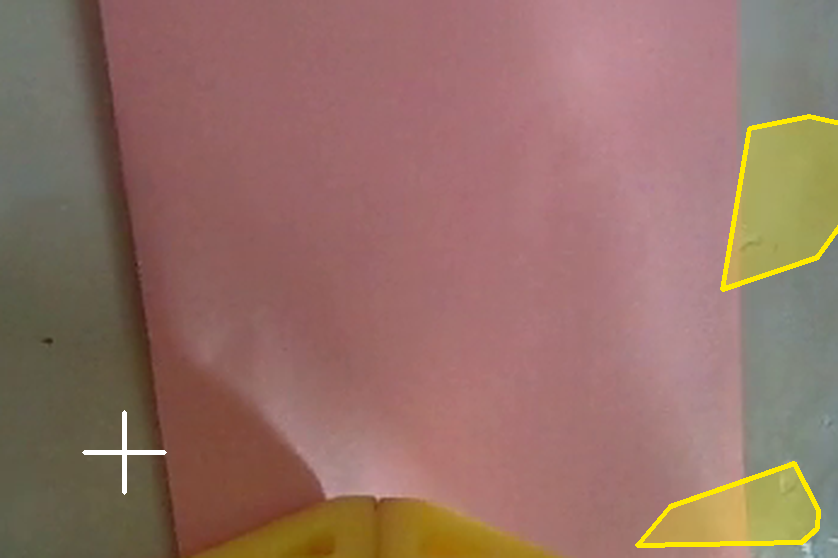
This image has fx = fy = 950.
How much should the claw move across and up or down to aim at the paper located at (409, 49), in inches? You'd go 0.1 in to the right and 1.8 in up.
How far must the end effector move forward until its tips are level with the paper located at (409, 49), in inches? Something like 0.8 in.
